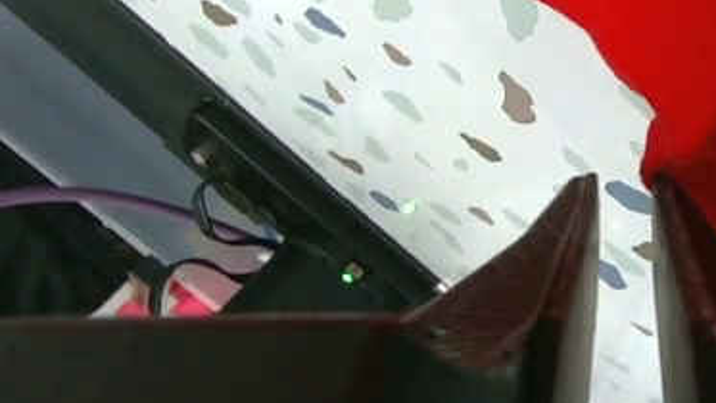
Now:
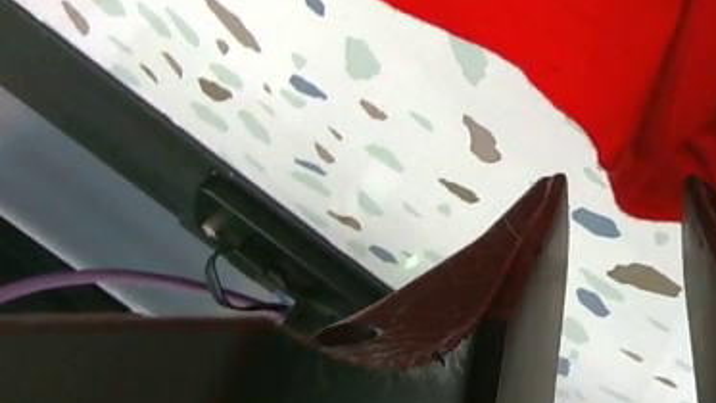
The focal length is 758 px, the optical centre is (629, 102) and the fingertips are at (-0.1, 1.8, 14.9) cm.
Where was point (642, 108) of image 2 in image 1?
out of view
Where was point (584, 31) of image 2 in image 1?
[675, 1]
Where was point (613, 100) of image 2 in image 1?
[697, 80]
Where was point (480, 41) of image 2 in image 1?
out of view
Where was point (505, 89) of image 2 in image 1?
[555, 48]
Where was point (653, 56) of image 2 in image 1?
out of view
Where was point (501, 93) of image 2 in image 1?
[549, 52]
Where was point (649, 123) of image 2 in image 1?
out of view
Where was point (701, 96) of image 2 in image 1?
out of view
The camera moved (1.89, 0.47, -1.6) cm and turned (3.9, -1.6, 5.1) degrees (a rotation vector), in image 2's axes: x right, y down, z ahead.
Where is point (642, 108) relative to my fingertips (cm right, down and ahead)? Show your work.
In image 1: out of view, so can't triangulate
Estimated depth ≈ 14.4 cm
Right of the camera = (x - centre x) · depth / focal length = (642 - 629) · 14.4 / 758 = 0.2 cm
Down from the camera = (y - centre y) · depth / focal length = (108 - 102) · 14.4 / 758 = 0.1 cm
From the fingertips = (right, down, depth) - fingertips = (0.2, 0.1, 14.4) - (-0.1, 1.8, 14.9) = (0.3, -1.7, -0.5) cm
Between the fingers? maybe
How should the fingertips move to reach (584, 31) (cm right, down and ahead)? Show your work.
In image 1: (675, 1)
Lens distortion: small
Without the rotation = (675, 1) rotated by (-3.9, 1.6, -5.1) degrees = (689, 48)
Disparity in x = 689 - 584 = 105 px
Pixels from centre = 689 - 629 = 60 px
Depth = (focal length · move right - pixels from centre · move ahead) / disparity = (758 · 1.89 - 60 · (-1.6)) / 105 = (1432.62 - (-96)) / 105 = 1528.62 / 105 = 14.6 cm
Right of the camera = (x - centre x) · depth / focal length = (584 - 629) · 14.6 / 758 = -0.9 cm
Down from the camera = (y - centre y) · depth / focal length = (31 - 102) · 14.6 / 758 = -1.4 cm
From the fingertips = (right, down, depth) - fingertips = (-0.9, -1.4, 14.6) - (-0.1, 1.8, 14.9) = (-0.8, -3.2, -0.3) cm
Between the fingers? no
